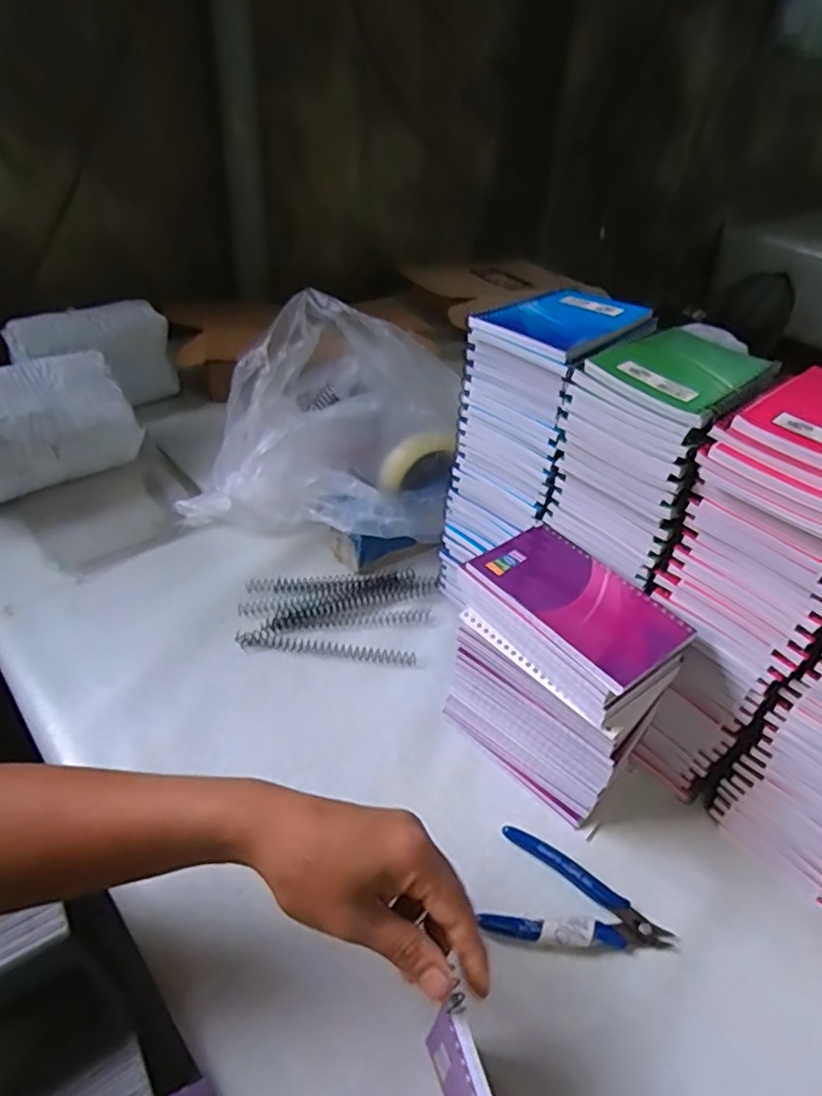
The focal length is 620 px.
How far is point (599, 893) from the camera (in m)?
0.403
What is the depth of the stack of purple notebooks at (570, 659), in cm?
45.9
